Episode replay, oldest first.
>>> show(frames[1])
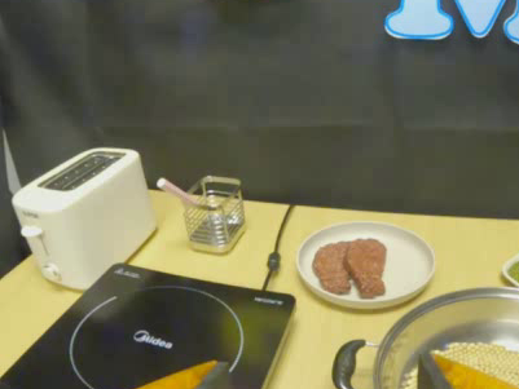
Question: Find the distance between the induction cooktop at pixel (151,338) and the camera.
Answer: Maybe 46.5 centimetres.

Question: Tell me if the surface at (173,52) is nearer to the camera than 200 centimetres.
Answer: yes

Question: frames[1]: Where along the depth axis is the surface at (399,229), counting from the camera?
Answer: Around 68.8 centimetres.

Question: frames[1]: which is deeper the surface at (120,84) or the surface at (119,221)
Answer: The farther one is the surface at (120,84).

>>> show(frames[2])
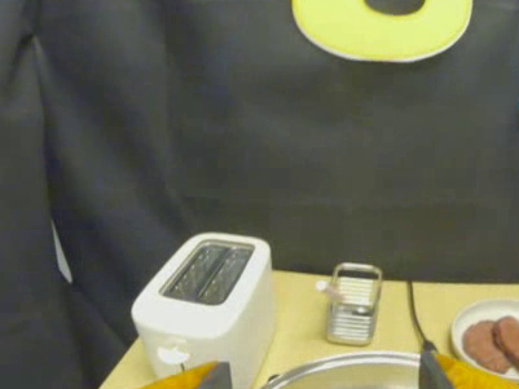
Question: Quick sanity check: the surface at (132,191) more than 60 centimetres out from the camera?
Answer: yes

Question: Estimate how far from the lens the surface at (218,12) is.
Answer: Somewhere near 64.7 centimetres.

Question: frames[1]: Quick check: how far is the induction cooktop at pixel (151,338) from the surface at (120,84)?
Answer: Roughly 64.6 centimetres in a straight line.

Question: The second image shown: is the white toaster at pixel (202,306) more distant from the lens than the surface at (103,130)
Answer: no

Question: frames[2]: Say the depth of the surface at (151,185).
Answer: 81.7 centimetres.

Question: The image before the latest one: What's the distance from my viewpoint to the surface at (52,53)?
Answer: The surface at (52,53) sits about 88.4 centimetres away.

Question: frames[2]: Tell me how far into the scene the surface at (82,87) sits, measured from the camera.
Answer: Depth: 76.2 centimetres.

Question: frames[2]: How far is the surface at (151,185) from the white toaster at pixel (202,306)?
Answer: Roughly 39.4 centimetres in a straight line.

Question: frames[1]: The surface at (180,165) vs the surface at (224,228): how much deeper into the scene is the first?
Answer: The surface at (180,165) is farther by 21.2 centimetres.

